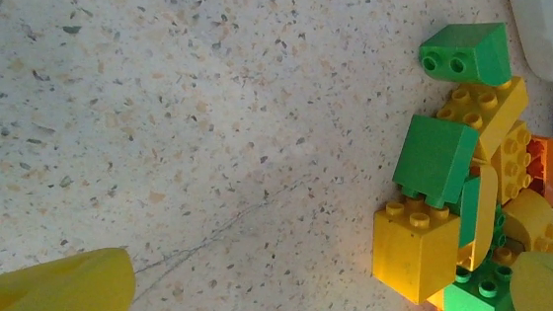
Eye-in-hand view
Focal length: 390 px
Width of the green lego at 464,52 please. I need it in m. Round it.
0.04 meters

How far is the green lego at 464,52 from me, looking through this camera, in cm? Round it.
18 centimeters

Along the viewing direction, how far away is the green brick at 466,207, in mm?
199 millimeters

